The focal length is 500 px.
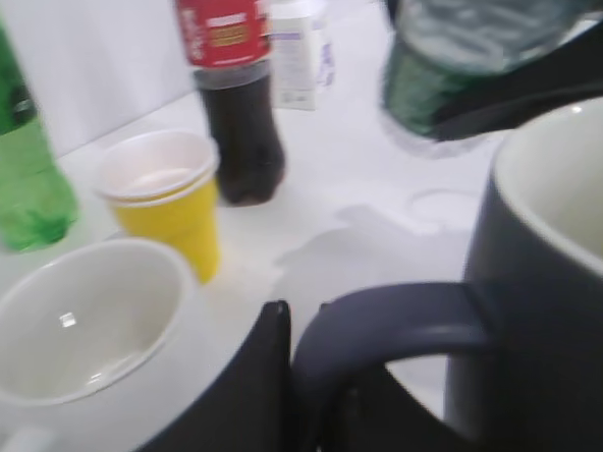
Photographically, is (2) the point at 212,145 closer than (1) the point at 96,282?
No

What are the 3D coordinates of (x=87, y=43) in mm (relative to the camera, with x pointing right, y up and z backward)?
(-203, 173, -467)

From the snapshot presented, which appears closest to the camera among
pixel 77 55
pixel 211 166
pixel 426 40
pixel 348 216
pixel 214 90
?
pixel 426 40

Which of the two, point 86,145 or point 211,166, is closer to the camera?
point 211,166

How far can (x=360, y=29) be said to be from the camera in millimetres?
715

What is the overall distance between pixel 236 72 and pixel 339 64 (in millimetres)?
315

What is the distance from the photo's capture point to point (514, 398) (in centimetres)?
8.1

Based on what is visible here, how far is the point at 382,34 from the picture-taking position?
27.00 inches

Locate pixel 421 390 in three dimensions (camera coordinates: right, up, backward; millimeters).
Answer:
(59, -81, -252)

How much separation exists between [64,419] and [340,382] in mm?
124

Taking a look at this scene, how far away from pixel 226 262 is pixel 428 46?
8.28 inches

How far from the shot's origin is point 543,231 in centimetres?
7.1

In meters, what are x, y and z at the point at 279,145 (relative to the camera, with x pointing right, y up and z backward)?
(-0.017, 0.063, -0.387)

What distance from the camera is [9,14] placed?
40.5cm

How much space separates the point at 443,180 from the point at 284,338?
0.32m

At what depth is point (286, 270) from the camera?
329 mm

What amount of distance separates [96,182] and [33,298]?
82mm

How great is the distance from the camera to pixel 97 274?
0.23m

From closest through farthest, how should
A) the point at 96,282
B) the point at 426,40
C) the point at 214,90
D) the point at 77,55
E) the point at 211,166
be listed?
1. the point at 426,40
2. the point at 96,282
3. the point at 211,166
4. the point at 214,90
5. the point at 77,55

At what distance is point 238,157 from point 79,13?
229mm

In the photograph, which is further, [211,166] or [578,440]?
[211,166]

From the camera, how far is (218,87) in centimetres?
33.3

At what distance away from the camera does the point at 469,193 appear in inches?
14.80
